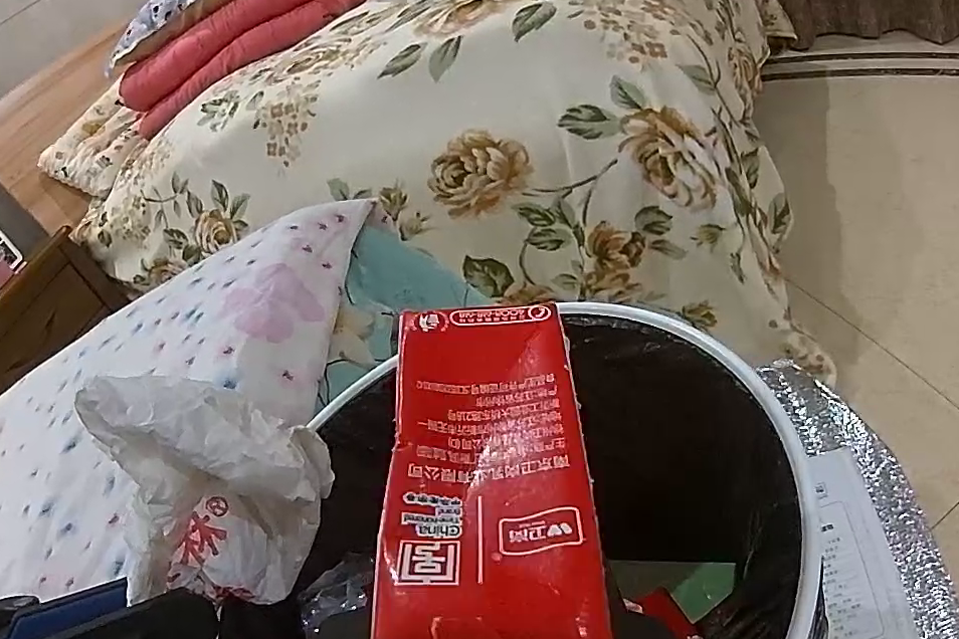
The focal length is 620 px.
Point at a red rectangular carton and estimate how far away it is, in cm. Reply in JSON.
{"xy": [492, 539], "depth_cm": 8.4}
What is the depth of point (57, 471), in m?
0.29
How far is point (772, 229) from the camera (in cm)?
75.1
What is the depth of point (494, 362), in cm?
11.1
